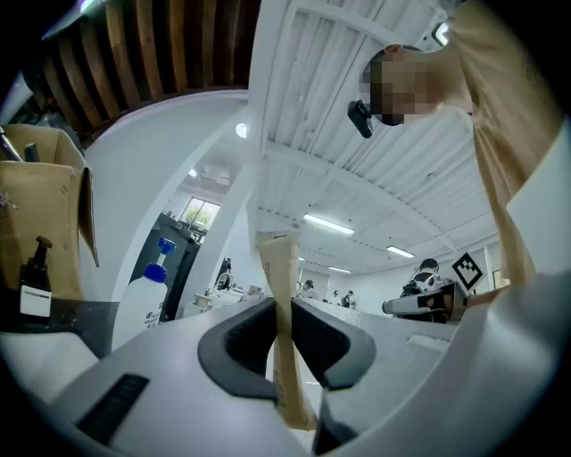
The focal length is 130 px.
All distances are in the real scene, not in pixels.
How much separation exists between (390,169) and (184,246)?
2843 millimetres

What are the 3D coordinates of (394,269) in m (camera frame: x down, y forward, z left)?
(1.565, 4.387, -4.350)

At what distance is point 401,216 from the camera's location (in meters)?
2.419

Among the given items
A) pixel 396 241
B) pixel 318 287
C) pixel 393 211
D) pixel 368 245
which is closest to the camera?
pixel 393 211

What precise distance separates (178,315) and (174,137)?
5.239 ft

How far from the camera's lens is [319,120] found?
1381 millimetres

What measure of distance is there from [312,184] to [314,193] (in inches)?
9.56

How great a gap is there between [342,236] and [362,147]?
8.734 ft

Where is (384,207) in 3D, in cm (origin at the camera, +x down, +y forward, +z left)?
(-45.7, 236.9, -200.8)

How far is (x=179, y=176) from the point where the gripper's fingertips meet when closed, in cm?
97.8

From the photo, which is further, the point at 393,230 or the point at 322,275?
the point at 322,275

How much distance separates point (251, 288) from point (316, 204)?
4.919m

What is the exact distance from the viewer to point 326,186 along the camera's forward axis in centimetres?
232.5

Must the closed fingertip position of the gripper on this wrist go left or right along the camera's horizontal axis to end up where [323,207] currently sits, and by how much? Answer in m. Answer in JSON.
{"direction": "right", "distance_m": 0.837}

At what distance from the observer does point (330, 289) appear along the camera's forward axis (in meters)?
5.534

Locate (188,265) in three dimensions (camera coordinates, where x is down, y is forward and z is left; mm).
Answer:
(427, 1381, 1157)

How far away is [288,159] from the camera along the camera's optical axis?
1.790 meters

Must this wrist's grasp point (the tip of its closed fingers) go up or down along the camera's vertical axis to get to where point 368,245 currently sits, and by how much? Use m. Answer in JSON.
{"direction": "down", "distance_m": 0.439}

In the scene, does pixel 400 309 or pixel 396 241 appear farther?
pixel 396 241

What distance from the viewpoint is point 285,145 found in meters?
1.808

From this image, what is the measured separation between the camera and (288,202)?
10.027 feet

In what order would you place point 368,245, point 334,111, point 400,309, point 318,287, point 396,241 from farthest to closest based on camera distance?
point 318,287, point 368,245, point 396,241, point 334,111, point 400,309

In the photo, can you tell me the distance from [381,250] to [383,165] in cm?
341.1

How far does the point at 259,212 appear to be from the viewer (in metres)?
3.616

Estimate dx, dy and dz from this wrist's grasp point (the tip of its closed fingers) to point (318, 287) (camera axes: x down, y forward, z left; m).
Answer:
(2.496, 5.443, -1.420)

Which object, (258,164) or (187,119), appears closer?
(187,119)

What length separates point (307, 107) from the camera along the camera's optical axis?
1260mm
